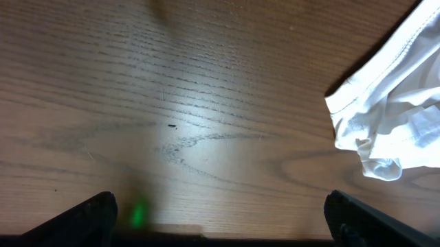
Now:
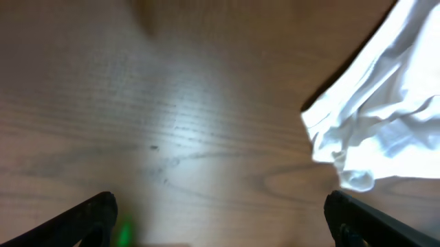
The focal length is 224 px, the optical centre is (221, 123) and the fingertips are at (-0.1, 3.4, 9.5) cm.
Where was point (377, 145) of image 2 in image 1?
[409, 134]
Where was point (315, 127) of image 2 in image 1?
[339, 113]
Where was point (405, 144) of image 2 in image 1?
[438, 134]
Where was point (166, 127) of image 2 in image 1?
[185, 105]
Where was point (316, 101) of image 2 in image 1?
[342, 86]
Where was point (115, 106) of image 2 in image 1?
[135, 80]
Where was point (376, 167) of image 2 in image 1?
[405, 156]
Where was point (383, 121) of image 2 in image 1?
[416, 107]
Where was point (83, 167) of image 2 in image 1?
[101, 143]
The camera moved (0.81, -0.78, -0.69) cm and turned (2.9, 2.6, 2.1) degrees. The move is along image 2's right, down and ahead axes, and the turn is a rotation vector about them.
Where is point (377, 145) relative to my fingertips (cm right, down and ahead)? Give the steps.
Same point in image 1: (409, 134)
Lens distortion: small
Corrected for the turn = (409, 134) rotated by (-2.9, -2.6, -2.1) degrees = (393, 138)
Parallax in x = 393 - 377 = 16 px
Pixels from centre = 393 - 221 = 172 px
Depth = (focal length * move right - pixels from centre * move ahead) / parallax = (224 * 0.81 - 172 * (-0.69)) / 16 = (181.44 - (-118.68)) / 16 = 300.12 / 16 = 18.8 cm
Right of the camera ~ 13.3 cm
Down from the camera ~ 1.9 cm
Offset = (right, down, depth) - fingertips = (13.3, 1.9, 18.8) - (-0.1, 3.4, 9.5) = (13.4, -1.5, 9.3) cm
If I closed now, would that point be between the fingertips? no
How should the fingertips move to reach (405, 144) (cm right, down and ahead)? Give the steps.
Same point in image 1: (438, 134)
Lens distortion: small, but there's too little parallax to triangulate reliably
Depth ~ 19.5 cm
Right of the camera ~ 16.3 cm
Down from the camera ~ 1.8 cm
Offset = (right, down, depth) - fingertips = (16.3, 1.8, 19.5) - (-0.1, 3.4, 9.5) = (16.4, -1.6, 10.0) cm
If I closed now, would that point be between the fingertips? no
